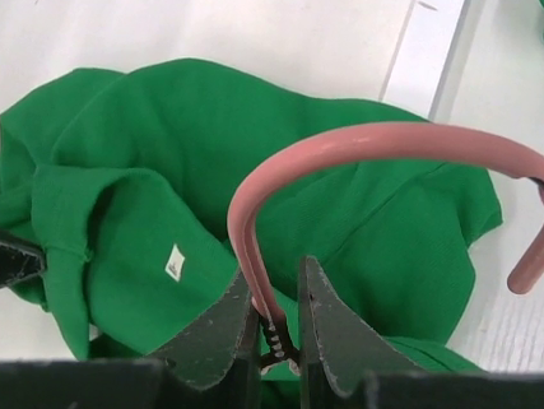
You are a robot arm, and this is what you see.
i need the depth for the spot at pixel (385, 84)
1) 19.4cm
2) 31.0cm
Answer:
2) 31.0cm
Work out how far the spot at pixel (366, 289) is from the camera's viewpoint.
1) 26.2cm
2) 55.3cm
3) 116.6cm
Answer:
1) 26.2cm
What is the depth value of the spot at pixel (363, 297)?
1) 26.3cm
2) 12.8cm
3) 18.3cm
4) 8.9cm
Answer:
1) 26.3cm
Please tell me the depth of the spot at pixel (455, 7) as seen from the camera.
1) 60.1cm
2) 29.7cm
Answer:
2) 29.7cm
How far away from the viewer does the spot at pixel (21, 335) sit?
1) 33.8cm
2) 58.5cm
Answer:
1) 33.8cm
Between the spot at pixel (41, 119) and the spot at pixel (423, 219), which is further from where the shot was taken?
1) the spot at pixel (41, 119)
2) the spot at pixel (423, 219)
Answer:
1) the spot at pixel (41, 119)
